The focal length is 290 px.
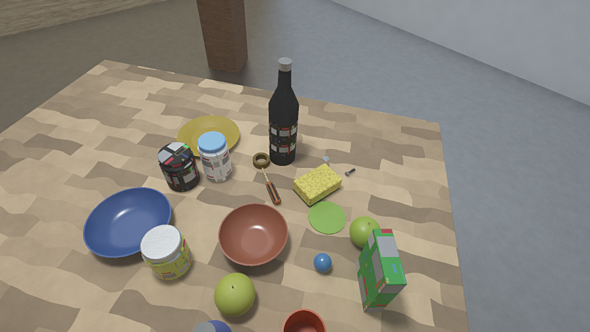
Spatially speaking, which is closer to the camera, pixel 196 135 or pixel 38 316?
pixel 38 316

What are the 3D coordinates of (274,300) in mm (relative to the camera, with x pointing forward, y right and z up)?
(582, -42, -271)

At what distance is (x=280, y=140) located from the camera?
0.749 meters

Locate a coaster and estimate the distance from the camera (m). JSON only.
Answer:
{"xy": [326, 217], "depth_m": 0.713}

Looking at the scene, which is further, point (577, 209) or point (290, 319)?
point (577, 209)

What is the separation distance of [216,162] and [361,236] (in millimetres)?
383

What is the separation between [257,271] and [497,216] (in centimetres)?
156.9

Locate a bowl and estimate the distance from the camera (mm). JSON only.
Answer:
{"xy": [125, 221], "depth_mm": 676}

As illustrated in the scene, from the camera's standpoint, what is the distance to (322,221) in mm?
706

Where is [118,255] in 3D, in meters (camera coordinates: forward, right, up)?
(0.599, -0.368, -0.186)

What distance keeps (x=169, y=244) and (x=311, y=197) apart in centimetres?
33.0

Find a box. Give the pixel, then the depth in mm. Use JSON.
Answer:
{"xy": [379, 271], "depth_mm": 489}

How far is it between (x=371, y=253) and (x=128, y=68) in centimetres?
112.1

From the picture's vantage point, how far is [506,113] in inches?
89.37

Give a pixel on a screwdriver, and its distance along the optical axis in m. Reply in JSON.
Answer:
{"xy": [272, 191], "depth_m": 0.738}

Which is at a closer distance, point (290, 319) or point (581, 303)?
point (290, 319)

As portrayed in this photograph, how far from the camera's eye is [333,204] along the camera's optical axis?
74.0cm

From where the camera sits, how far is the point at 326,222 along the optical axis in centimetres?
70.3

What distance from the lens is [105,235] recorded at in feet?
2.113

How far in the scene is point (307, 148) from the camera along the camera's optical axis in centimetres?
87.6

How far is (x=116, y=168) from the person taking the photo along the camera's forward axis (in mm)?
785
